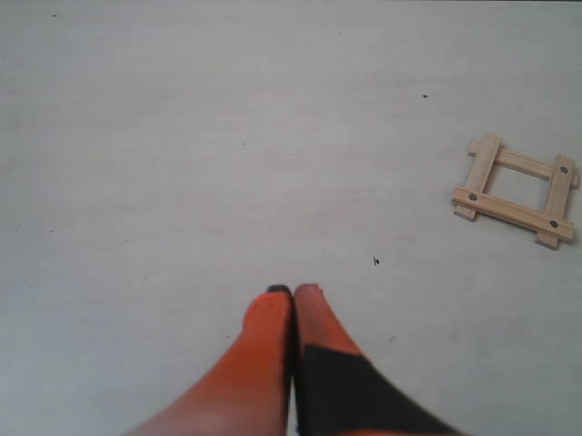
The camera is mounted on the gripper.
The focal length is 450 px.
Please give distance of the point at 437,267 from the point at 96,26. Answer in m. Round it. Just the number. 0.48
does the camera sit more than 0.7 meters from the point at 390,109 No
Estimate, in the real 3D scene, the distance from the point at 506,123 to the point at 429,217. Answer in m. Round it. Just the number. 0.17
